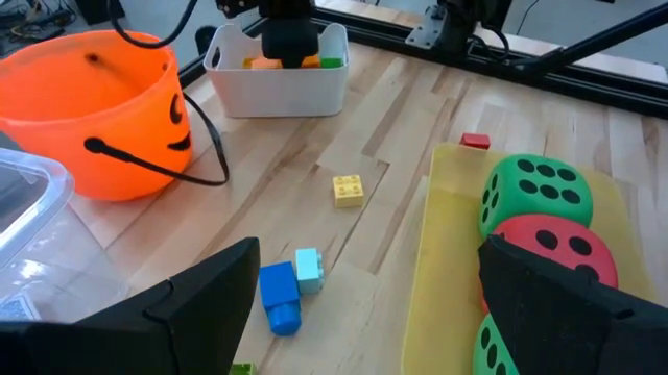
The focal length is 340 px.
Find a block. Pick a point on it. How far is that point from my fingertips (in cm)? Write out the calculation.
Where the fingertips would meet: at (368, 249), depth ≈ 11.0 cm
Block: at (349, 193), depth ≈ 38.7 cm
Forward = object depth - fingertip depth = 38.7 - 11.0 = 27.7 cm
Right of the fingertips ≈ 0.4 cm
Down from the fingertips ≈ -1.6 cm
Straight-line distance = sqrt(forward^2 + right^2 + down^2) = sqrt(27.7^2 + 0.4^2 + (-1.6)^2) = 27.7 cm
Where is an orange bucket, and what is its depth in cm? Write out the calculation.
Pixel: (68, 104)
Edge pixels: (75, 34), (110, 199)
Apparent size = sqrt((110 - 75)^2 + (199 - 34)^2) = 169 px
Actual size ≈ 19.6 cm
Distance from the camera = focal length * actual size / apparent size = 340 * 19.6 / 169 = 39.4 cm
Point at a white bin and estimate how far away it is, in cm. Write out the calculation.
Pixel: (261, 93)
Edge pixels: (207, 70), (348, 70)
Apparent size = 348 - 207 = 141 px
Actual size ≈ 18.5 cm
Distance from the camera = focal length * actual size / apparent size = 340 * 18.5 / 141 = 44.6 cm
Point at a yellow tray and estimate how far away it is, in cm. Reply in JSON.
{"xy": [446, 313], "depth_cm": 31.6}
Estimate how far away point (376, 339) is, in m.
0.302
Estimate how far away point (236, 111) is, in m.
0.490
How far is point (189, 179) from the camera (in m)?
0.356
